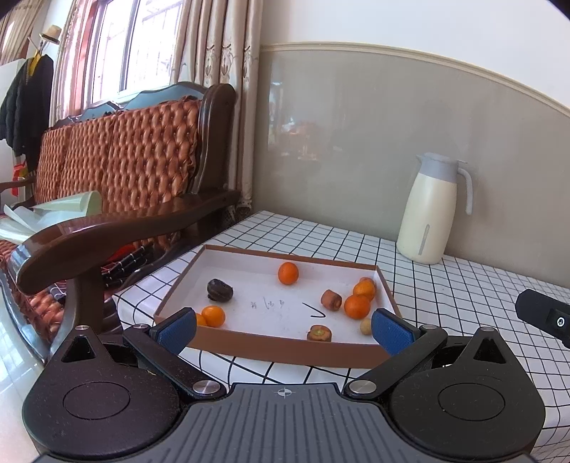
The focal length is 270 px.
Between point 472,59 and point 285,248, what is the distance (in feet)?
2.546

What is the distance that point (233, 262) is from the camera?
494 millimetres

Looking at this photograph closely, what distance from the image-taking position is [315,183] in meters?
0.798

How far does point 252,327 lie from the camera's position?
1.210 feet

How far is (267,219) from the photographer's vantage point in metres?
0.789

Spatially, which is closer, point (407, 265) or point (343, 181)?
point (407, 265)

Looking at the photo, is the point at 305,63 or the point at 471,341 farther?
the point at 305,63

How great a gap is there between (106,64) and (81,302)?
1846 mm

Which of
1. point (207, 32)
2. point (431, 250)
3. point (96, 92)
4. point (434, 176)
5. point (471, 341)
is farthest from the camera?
point (96, 92)

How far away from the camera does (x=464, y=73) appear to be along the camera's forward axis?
499mm

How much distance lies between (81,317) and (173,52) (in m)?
0.896

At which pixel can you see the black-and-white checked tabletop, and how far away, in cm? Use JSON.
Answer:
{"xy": [444, 285], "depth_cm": 52.1}

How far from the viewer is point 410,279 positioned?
537mm

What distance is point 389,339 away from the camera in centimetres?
11.3

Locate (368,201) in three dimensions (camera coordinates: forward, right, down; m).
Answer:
(0.749, 0.247, -0.132)

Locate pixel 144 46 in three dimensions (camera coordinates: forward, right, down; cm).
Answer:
(99.8, -77.0, -109.4)

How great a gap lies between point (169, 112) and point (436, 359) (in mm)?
883

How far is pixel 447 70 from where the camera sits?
1.703 ft
